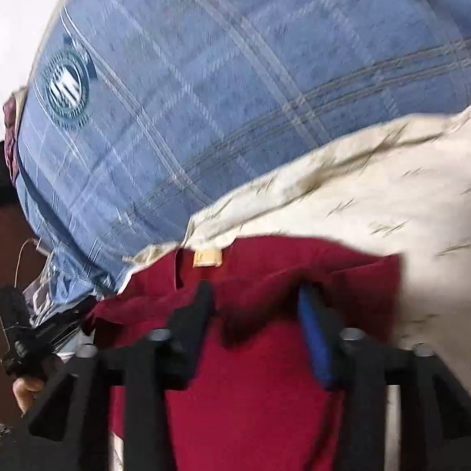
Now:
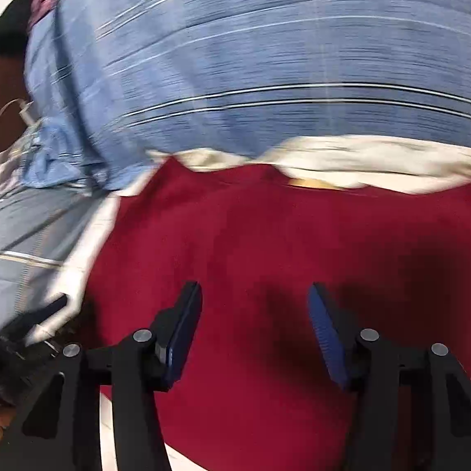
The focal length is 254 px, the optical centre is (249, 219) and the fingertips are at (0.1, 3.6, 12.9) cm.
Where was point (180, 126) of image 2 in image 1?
[128, 236]
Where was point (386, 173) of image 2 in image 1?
[253, 218]
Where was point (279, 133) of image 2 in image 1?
[180, 219]
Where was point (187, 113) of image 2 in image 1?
[126, 227]
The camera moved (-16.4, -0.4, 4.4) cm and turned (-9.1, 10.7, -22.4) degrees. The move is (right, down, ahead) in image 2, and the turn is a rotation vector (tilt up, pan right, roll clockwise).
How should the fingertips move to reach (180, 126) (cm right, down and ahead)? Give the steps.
In image 1: (128, 236)
Lens distortion: too large to triangulate
Depth by eye ≈ 29.4 cm
Right of the camera ≈ -8.6 cm
Down from the camera ≈ -11.5 cm
Offset = (right, down, depth) − fingertips = (-8.6, -11.5, 29.4) − (0.1, 3.6, 12.9) = (-8.7, -15.1, 16.5) cm
Would the fingertips close on that exact spot? no
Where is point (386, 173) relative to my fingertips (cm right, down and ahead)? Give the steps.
In image 1: (253, 218)
Lens distortion: too large to triangulate
Depth by eye ≈ 20.6 cm
Right of the camera ≈ 12.6 cm
Down from the camera ≈ -4.2 cm
Offset = (right, down, depth) − fingertips = (12.6, -4.2, 20.6) − (0.1, 3.6, 12.9) = (12.5, -7.8, 7.7) cm
Would the fingertips close on that exact spot? no
